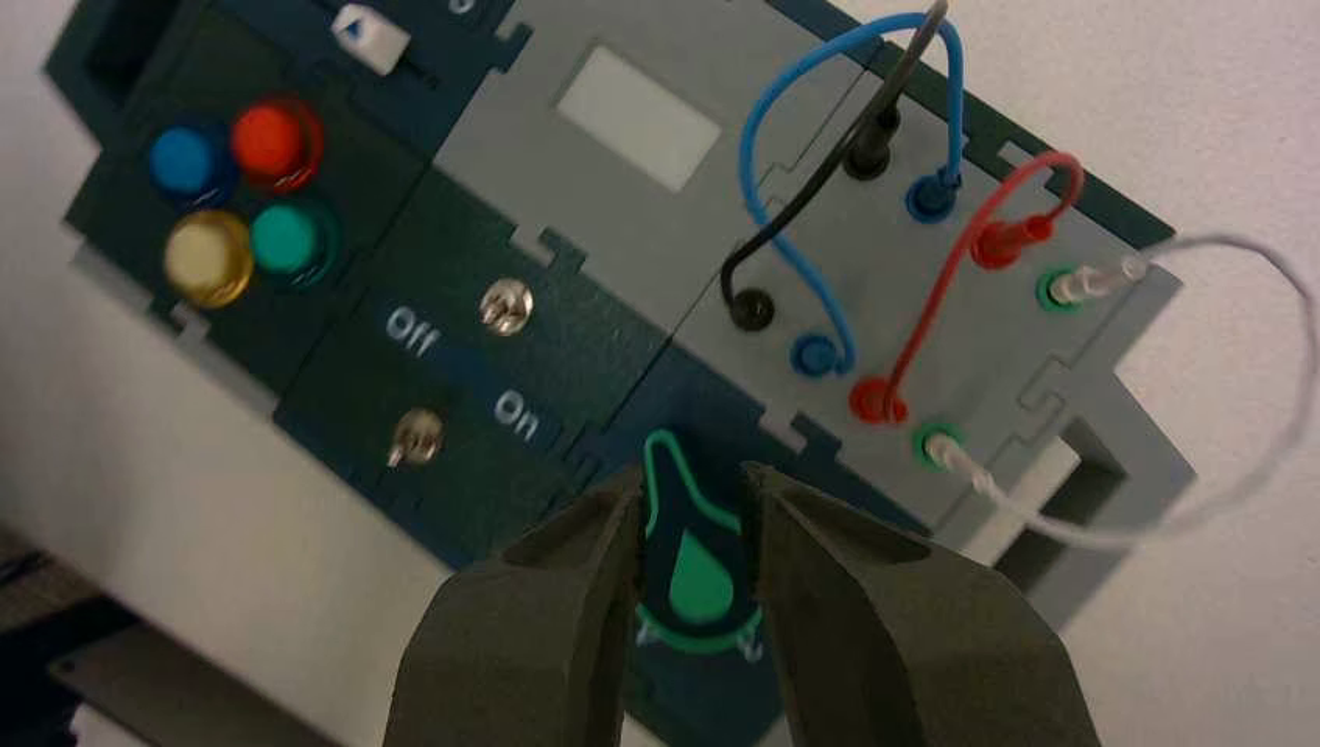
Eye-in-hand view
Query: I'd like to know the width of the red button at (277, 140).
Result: approximately 29 mm
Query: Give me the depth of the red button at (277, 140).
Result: approximately 218 mm
